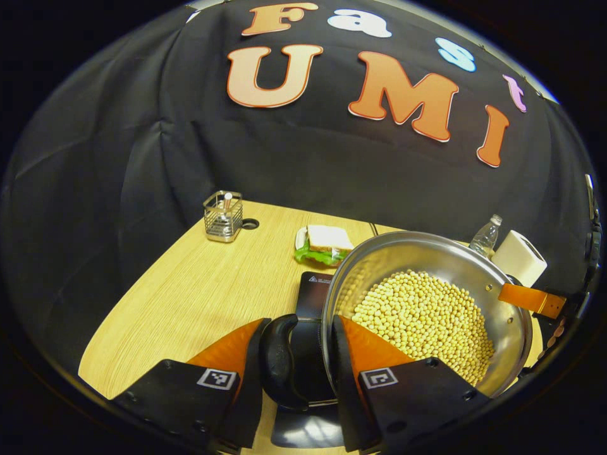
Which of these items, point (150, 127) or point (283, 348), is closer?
point (283, 348)

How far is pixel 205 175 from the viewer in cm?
67.3

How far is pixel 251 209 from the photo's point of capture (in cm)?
65.1

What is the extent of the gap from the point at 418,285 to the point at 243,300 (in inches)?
11.00

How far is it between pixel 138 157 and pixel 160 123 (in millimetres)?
168

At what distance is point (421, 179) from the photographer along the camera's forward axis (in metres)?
0.574

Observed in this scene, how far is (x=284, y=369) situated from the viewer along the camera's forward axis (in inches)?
3.33

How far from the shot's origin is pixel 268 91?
469 mm

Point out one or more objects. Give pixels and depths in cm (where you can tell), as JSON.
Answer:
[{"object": "pot", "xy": [429, 303], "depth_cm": 20.4}, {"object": "sandwich", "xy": [326, 243], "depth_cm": 45.3}, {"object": "dark induction cooktop", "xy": [313, 291]}, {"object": "wooden table", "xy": [188, 297], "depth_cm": 29.7}, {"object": "wire holder", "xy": [222, 216]}]

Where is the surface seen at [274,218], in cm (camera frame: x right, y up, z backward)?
(-8.8, 3.2, -61.7)

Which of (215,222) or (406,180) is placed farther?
(406,180)

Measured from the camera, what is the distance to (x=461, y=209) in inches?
23.81

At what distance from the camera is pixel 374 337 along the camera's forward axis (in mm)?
101

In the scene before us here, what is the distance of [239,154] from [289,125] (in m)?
0.200

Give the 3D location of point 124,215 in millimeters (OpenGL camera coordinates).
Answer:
(-585, 48, -470)

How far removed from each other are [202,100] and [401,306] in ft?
2.646

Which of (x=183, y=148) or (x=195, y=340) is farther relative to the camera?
(x=183, y=148)

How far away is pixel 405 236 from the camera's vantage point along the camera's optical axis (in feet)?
0.763
